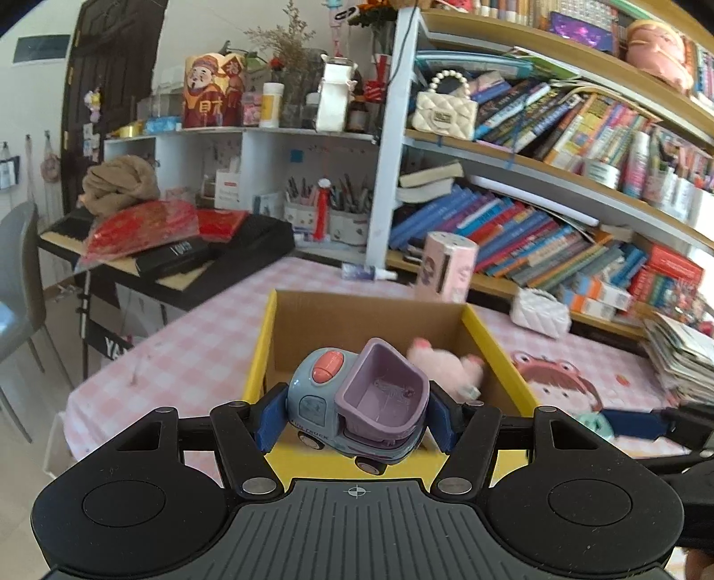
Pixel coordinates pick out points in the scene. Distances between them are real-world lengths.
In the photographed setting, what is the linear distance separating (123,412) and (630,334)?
3.168ft

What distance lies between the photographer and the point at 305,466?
19.3 centimetres

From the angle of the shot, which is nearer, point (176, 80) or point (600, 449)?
point (600, 449)

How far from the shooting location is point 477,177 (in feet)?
2.051

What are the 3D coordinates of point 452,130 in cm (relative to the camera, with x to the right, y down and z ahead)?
(18.3, -34.8, 56.7)

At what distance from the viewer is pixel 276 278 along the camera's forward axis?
67.0 centimetres

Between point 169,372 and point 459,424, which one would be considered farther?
point 169,372

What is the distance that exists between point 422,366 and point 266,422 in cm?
24.3

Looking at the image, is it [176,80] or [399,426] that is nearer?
[399,426]

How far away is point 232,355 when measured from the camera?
43.2 centimetres

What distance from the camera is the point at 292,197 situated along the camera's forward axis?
3.085 feet

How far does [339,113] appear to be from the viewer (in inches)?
22.75

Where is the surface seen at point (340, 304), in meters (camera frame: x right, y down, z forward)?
(-0.021, -0.003, 0.382)

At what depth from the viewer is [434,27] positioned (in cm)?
54.5

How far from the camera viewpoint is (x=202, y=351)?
0.428 meters

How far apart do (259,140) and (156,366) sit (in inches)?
27.52

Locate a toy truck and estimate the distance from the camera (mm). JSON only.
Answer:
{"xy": [357, 397], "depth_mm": 121}

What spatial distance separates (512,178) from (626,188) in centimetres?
28.5
